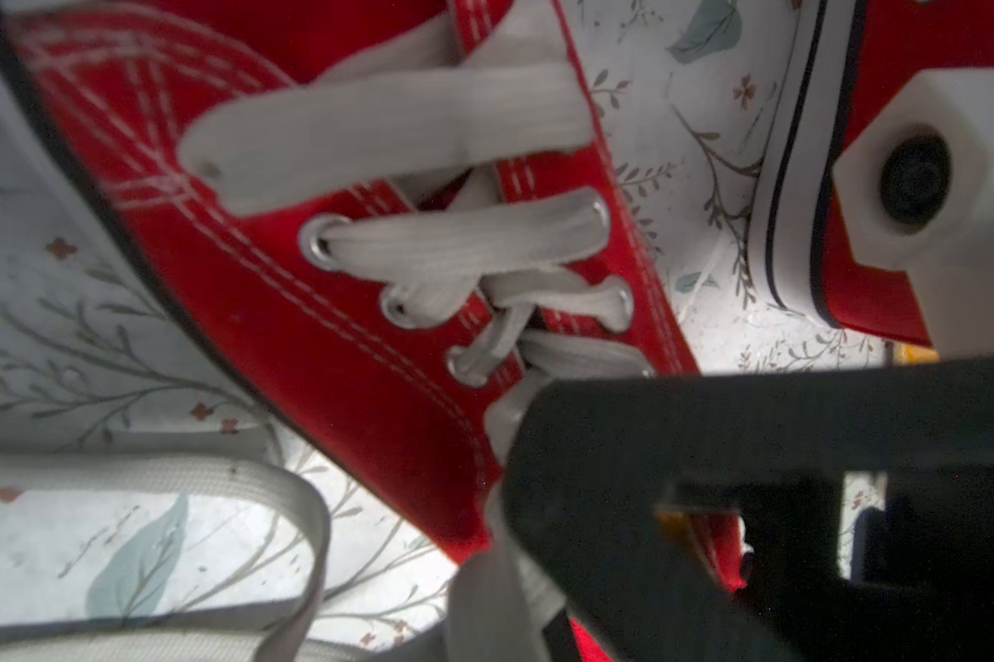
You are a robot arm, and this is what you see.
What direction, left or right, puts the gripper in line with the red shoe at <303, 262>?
left
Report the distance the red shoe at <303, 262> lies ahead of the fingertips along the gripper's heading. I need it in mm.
14 mm ahead.
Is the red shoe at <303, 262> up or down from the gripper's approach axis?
Move up.
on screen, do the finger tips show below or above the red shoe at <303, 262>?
In the picture, the finger tips are below the red shoe at <303, 262>.
